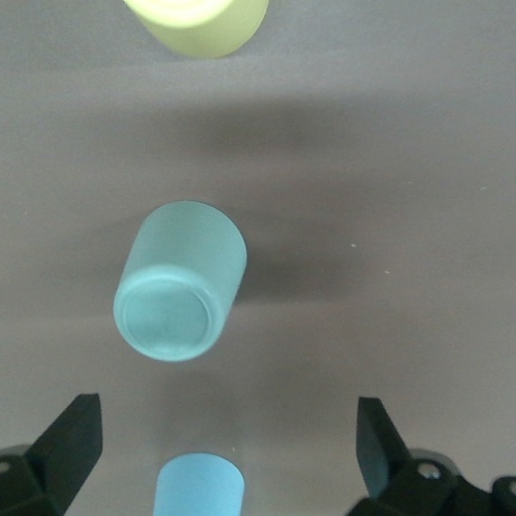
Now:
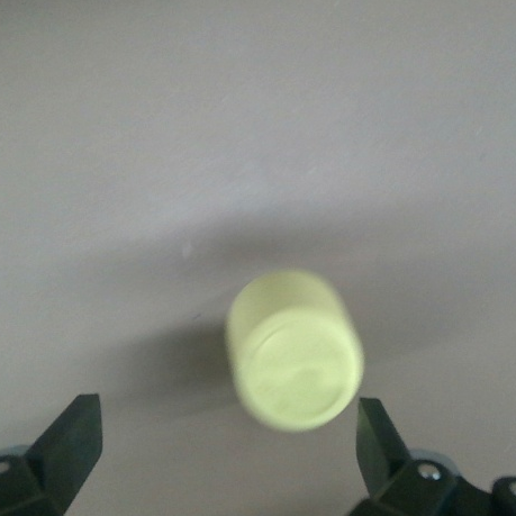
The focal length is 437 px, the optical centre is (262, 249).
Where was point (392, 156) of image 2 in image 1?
out of view
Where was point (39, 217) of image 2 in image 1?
out of view
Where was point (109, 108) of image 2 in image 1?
out of view
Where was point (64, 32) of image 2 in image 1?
out of view
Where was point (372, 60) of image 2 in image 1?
out of view
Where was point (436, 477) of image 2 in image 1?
on the gripper
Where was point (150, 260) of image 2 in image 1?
out of view
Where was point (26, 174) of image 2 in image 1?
out of view
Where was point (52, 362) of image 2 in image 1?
out of view
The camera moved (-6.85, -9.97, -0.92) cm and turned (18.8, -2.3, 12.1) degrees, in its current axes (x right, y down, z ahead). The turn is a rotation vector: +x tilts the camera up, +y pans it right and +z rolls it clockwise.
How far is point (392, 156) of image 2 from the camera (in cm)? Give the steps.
Same point in image 1: out of view, so can't triangulate
Depth: about 27.9 cm
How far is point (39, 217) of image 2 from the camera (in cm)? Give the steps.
Same point in image 1: out of view, so can't triangulate
Depth: about 27.6 cm
